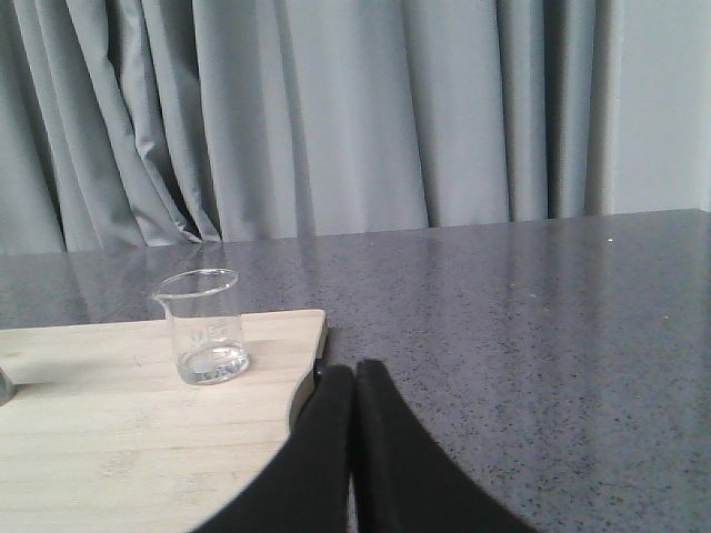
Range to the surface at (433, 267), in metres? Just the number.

0.584

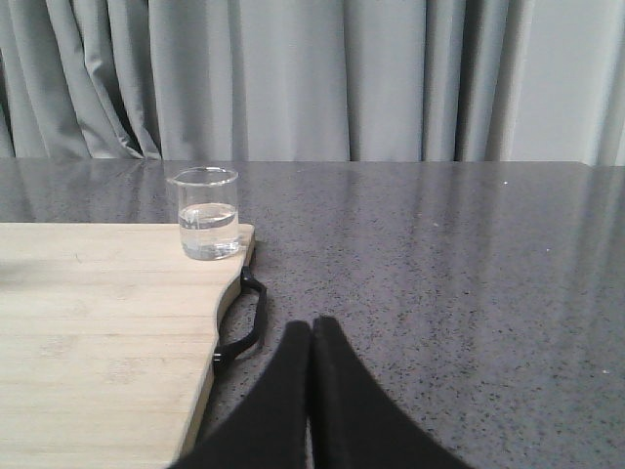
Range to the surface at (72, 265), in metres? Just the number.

0.353

